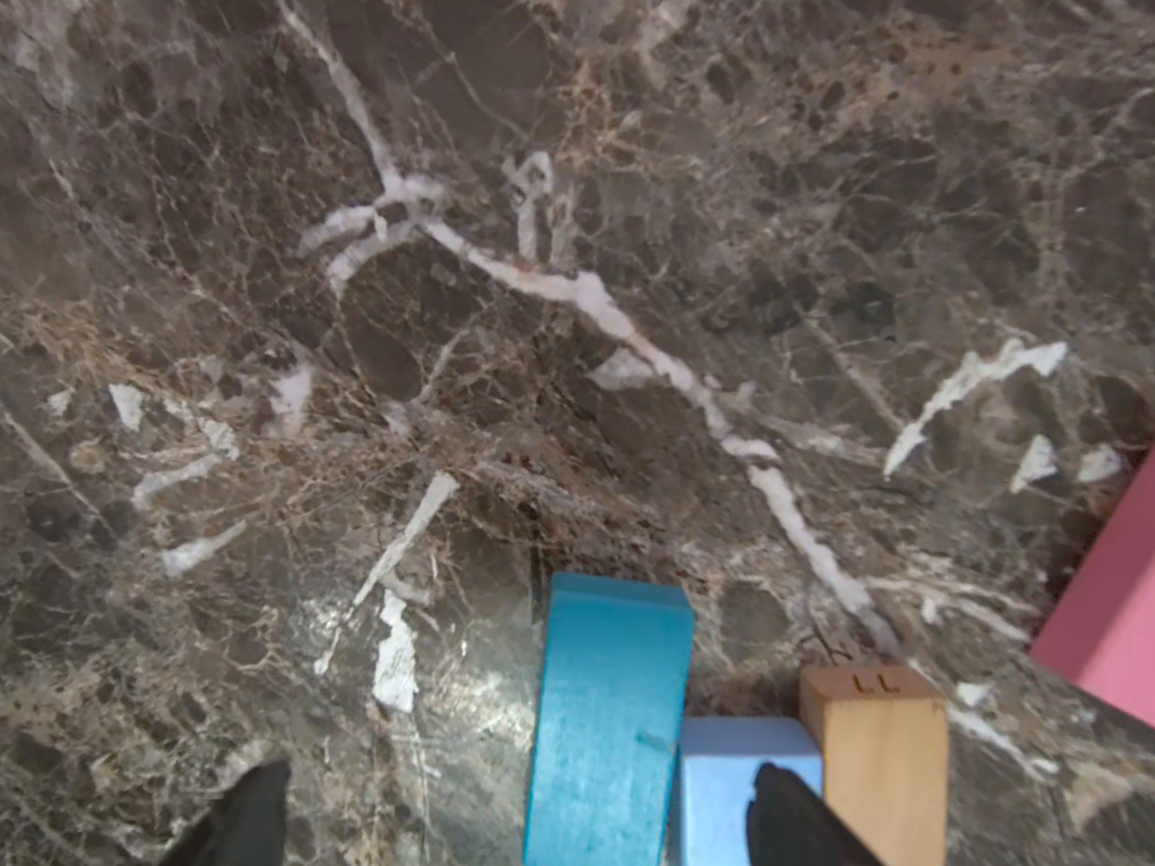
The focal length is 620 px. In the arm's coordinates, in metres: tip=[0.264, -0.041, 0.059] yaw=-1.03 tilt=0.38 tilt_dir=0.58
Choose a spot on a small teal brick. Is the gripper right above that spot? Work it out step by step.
Small teal brick: at (621, 626)
Where the gripper would land: (521, 658)
Gap right in the image ≈ 0.021 m
Gap up in the image ≈ 0.013 m
Image right, in the arm's axes = (cos(yaw), sin(yaw)) = (cos(-1.03), sin(-1.03)) = (0.515, -0.857)
Image up, in the arm's axes = (-sin(yaw), cos(yaw)) = (0.857, 0.515)
Move = gap right × image right + gap up × image up = 0.021 × (0.515, -0.857) + 0.013 × (0.857, 0.515) = (0.022, -0.011) m
Target = tip + move = (0.264, -0.041) + (0.022, -0.011) = (0.286, -0.052) m
Distance to move = √(0.022² + (-0.011)²) = 0.025 m
Lined up (within 0.02 m)? 0.025 ≥ 0.02, so no
